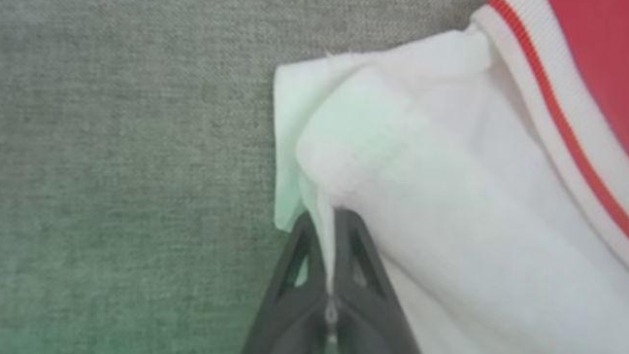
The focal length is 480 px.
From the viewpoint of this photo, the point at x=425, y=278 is 9.6 cm away.
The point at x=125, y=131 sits 9.8 cm from the camera.
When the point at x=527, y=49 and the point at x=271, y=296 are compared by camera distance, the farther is the point at x=527, y=49.
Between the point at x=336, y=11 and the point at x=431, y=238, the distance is 5.6 cm.
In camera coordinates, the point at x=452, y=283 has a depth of 9.6 cm.
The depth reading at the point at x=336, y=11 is 10.8 cm.
